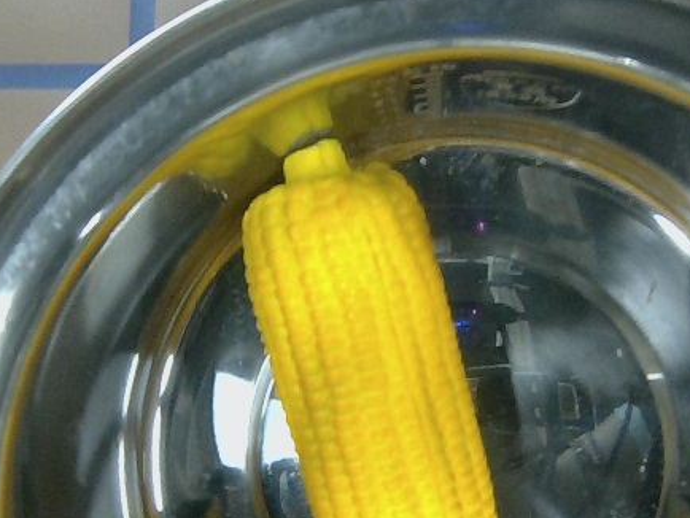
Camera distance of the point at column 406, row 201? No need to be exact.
7 in
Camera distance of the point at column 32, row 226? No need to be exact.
6 in
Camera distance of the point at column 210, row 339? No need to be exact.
9 in
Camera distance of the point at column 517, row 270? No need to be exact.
9 in
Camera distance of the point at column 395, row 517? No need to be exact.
7 in
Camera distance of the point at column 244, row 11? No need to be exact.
6 in
